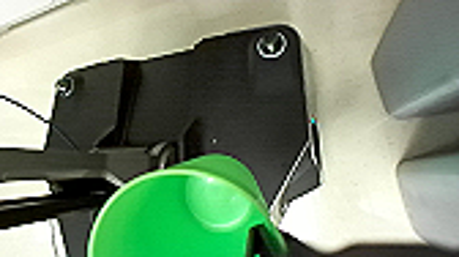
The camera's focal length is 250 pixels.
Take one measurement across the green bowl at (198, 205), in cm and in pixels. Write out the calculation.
Actual size ≈ 8.3 cm
Opposite edges: (105, 205), (266, 205)
Size in pixels = 266 - 105 = 161 px
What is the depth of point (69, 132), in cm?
60.6
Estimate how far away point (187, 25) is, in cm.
87.2
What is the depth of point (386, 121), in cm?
64.8
